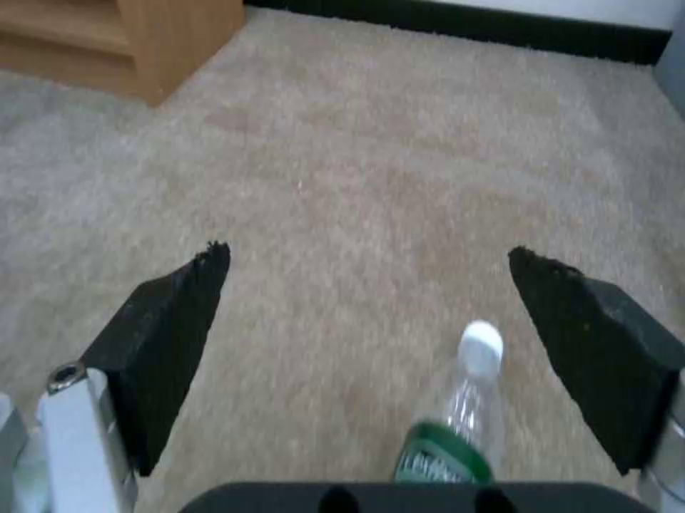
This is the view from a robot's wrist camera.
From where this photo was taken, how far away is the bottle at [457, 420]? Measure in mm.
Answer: 215 mm
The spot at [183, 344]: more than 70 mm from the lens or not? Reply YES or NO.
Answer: YES
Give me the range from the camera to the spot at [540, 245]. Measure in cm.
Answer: 38.9 cm
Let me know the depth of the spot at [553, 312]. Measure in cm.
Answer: 10.0 cm
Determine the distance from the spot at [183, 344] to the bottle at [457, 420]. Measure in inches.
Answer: 7.0 in
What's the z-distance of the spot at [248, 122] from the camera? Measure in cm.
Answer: 52.3 cm
